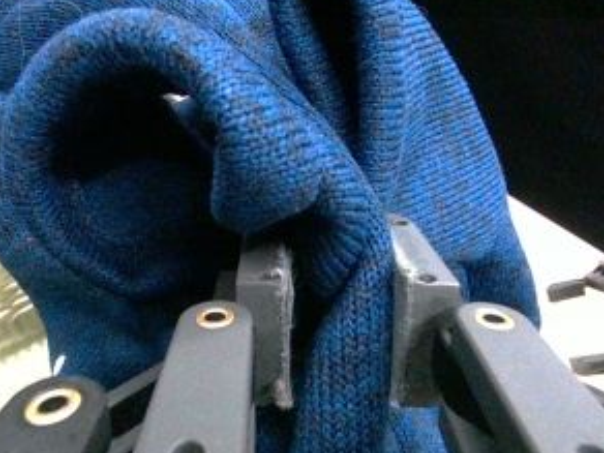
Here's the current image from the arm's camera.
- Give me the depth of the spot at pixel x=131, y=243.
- 10.4 cm
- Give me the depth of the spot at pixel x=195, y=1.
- 8.6 cm
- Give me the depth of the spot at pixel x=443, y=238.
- 12.2 cm
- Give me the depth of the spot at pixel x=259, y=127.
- 7.6 cm
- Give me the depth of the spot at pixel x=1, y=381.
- 32.6 cm
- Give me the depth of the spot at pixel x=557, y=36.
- 112.7 cm
